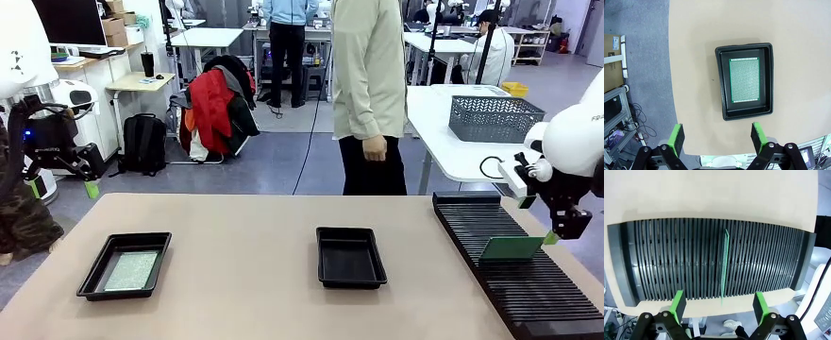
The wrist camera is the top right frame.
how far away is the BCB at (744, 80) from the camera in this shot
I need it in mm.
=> about 330 mm
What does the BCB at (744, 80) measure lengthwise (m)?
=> about 0.118 m
